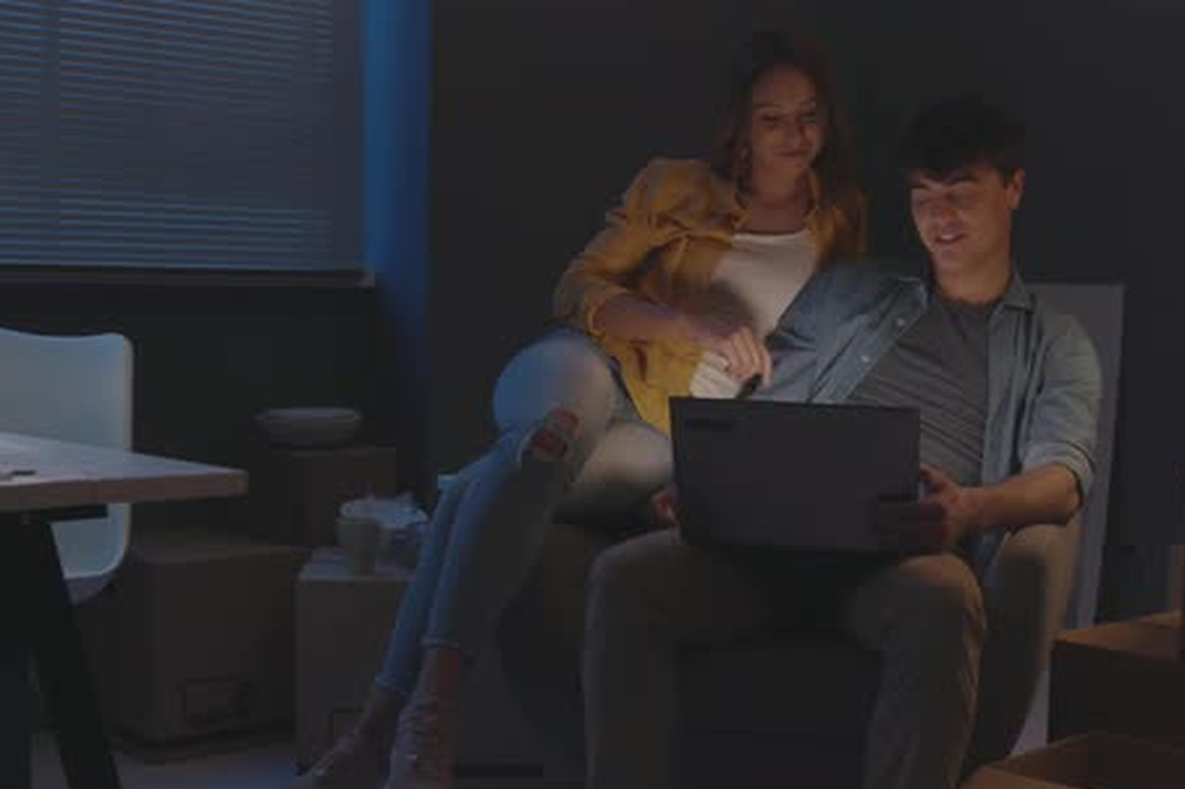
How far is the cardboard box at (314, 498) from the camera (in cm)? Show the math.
Edge pixels: (247, 496), (398, 491)
Physical size ≈ 32.1 cm
Size in pixels = √((398 − 247)² + (496 − 491)²) = 151 px
Focal length ≈ 1650 px
Distance = focal length × physical size ÷ size in pixels = 1650 × 32.1 ÷ 151 = 350.8 cm
